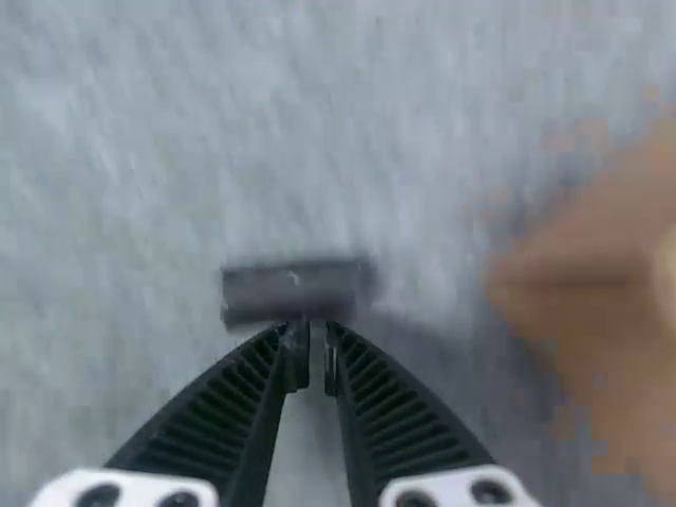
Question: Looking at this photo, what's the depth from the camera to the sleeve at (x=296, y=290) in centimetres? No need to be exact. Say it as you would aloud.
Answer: Fourteen centimetres

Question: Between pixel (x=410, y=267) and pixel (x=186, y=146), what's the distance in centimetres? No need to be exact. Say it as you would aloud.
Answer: Eight centimetres

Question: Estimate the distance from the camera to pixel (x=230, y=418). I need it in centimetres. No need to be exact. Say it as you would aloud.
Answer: Nine centimetres

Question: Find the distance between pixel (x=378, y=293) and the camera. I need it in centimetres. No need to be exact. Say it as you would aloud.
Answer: Fourteen centimetres

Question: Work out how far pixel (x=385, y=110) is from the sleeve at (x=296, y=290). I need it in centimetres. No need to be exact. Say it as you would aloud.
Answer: Six centimetres

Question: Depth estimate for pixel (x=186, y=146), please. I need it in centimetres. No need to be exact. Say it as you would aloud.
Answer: Fourteen centimetres

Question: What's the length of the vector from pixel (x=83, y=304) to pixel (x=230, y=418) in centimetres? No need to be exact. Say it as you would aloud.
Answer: Seven centimetres

